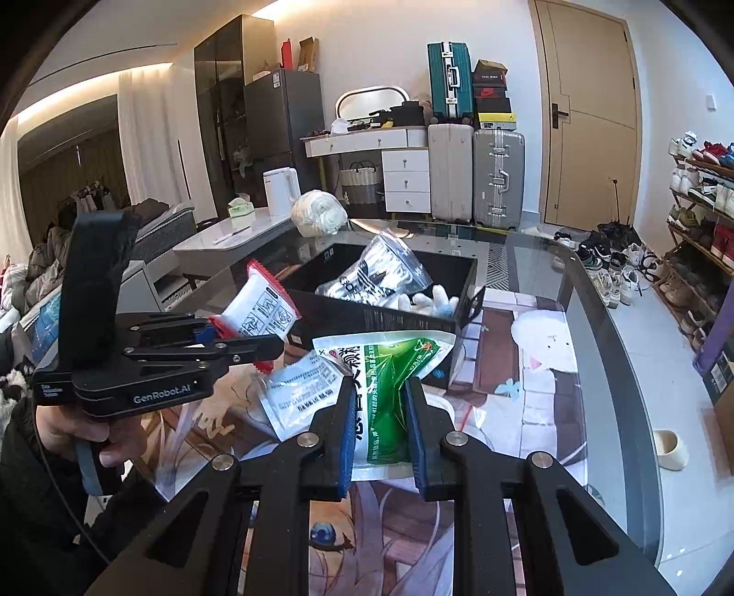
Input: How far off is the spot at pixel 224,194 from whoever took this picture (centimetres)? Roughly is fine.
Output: 251 centimetres
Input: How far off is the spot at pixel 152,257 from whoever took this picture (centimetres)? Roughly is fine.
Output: 134 centimetres
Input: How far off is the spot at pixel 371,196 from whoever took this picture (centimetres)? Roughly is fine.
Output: 207 centimetres
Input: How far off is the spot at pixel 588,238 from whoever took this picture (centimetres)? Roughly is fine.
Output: 154 centimetres
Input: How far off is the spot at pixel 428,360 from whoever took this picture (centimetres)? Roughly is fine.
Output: 13 centimetres
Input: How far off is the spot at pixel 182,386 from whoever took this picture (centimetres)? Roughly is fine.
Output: 11 centimetres
